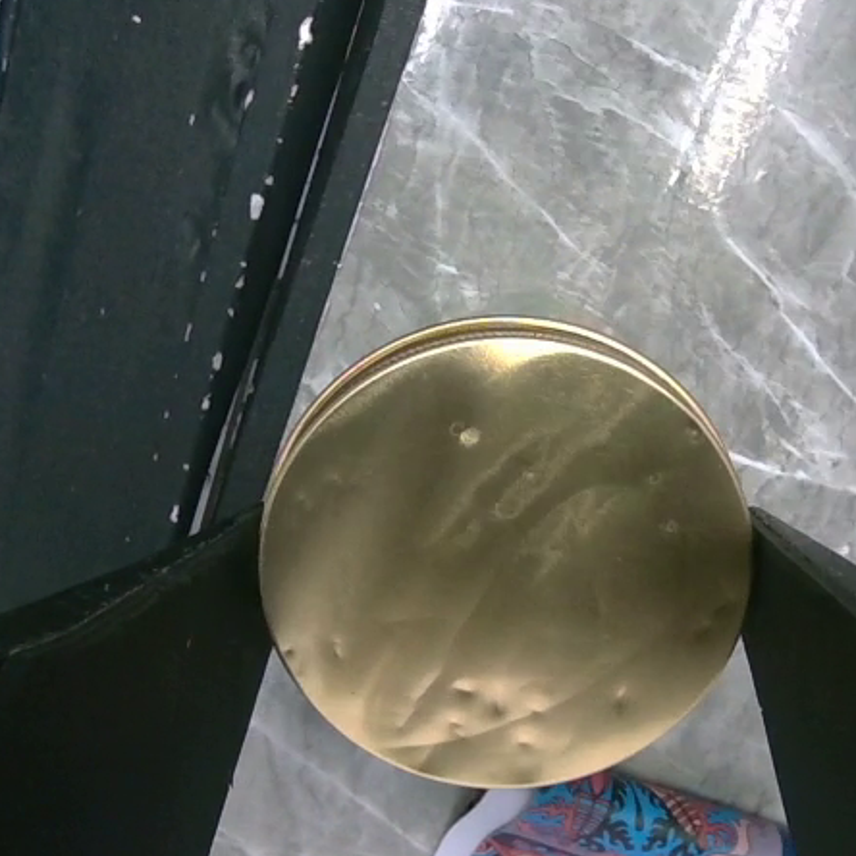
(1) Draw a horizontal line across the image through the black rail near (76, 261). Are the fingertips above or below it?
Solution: below
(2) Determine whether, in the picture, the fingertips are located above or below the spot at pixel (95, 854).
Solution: above
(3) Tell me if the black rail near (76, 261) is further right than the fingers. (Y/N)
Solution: N
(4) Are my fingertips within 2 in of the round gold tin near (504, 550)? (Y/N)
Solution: Y
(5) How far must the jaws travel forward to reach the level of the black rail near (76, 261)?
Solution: 2.3 in
